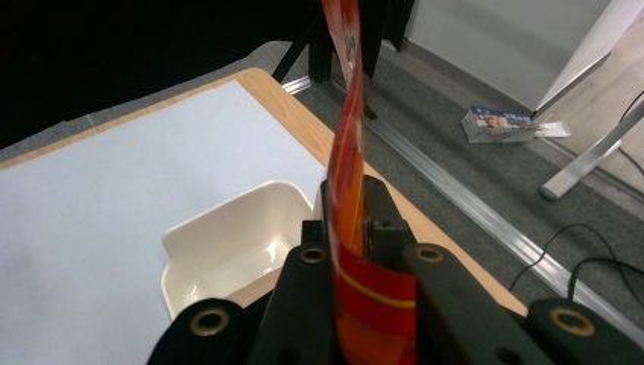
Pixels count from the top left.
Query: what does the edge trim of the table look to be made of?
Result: It looks like light-coloured wood.
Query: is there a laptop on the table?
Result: No, there's no laptop on the table.
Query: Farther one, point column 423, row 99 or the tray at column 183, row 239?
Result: Point column 423, row 99
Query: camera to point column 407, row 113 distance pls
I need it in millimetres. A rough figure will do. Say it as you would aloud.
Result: One thousand four hundred eighty-eight millimetres
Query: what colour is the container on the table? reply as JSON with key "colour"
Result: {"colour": "cream"}
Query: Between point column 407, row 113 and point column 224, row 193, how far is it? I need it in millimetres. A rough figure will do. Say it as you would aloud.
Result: One thousand two hundred thirty-nine millimetres
